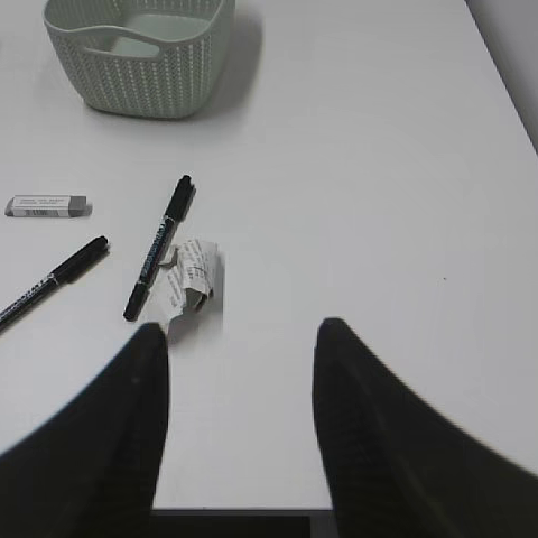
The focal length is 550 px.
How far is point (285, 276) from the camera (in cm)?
40.9
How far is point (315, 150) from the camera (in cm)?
49.1
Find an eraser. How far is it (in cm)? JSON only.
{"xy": [21, 206], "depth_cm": 43.5}
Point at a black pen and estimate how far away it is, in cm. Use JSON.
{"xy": [80, 262], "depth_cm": 40.4}
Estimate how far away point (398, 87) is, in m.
0.55
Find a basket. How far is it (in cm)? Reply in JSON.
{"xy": [144, 58], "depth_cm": 44.8}
